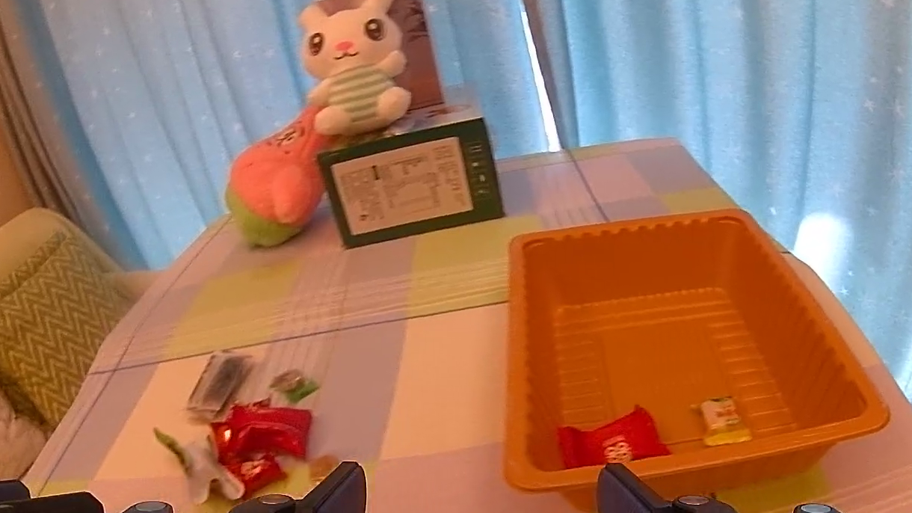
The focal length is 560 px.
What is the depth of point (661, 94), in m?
0.810
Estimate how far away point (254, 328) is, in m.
0.572
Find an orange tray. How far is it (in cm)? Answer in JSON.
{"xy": [671, 313], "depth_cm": 45.6}
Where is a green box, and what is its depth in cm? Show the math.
Position in the image: (422, 175)
Opposite edges: (398, 121), (421, 233)
Size in pixels = √((421 - 398)² + (233 - 121)²) = 114 px
Real size ≈ 13.7 cm
Distance from the camera = focal length × real size / size in pixels = 560 × 13.7 / 114 = 67.3 cm
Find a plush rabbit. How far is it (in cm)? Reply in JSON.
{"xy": [352, 50], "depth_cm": 57.5}
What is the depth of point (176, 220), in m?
1.292
